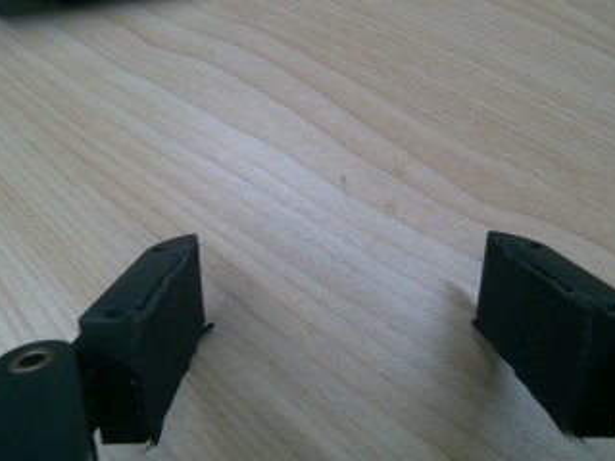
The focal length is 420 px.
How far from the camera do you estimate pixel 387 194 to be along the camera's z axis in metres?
0.124

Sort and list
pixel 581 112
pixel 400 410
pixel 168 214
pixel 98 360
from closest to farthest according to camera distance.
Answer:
pixel 98 360 < pixel 400 410 < pixel 168 214 < pixel 581 112

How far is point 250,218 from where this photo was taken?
0.120 metres

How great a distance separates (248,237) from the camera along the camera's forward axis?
117 millimetres

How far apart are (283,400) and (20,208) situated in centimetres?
9.5

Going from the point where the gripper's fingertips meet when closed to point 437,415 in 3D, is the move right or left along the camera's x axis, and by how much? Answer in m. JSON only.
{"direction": "right", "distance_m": 0.021}

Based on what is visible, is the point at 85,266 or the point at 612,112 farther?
the point at 612,112

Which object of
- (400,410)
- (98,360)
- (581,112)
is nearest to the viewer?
(98,360)

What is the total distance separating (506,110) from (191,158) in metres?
0.106

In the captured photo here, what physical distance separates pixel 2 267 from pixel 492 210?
0.454 feet

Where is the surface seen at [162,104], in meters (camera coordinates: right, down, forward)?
(-0.050, -0.043, 0.143)

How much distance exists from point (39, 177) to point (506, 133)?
0.489ft

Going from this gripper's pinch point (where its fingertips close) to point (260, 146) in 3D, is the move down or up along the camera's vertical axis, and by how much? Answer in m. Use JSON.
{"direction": "up", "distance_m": 0.033}

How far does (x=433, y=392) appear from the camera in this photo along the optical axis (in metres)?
0.098

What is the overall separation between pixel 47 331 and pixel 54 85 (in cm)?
9.2

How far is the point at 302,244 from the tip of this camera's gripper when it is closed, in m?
0.011

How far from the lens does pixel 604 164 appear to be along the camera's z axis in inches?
5.16

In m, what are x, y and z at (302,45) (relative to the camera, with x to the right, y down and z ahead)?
(-0.002, -0.071, 0.158)

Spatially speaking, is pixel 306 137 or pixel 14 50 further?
pixel 14 50

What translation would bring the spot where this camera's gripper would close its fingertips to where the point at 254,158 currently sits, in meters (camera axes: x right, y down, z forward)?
(-0.025, -0.029, 0.019)

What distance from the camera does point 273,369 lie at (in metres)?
0.100

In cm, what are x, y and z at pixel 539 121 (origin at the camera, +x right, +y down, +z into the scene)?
(7.8, -3.6, 13.9)

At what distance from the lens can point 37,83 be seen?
0.487ft

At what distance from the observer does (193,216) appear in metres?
0.121

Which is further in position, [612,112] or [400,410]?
[612,112]

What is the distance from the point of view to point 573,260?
115 mm

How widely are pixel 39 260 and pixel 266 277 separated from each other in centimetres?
6.3
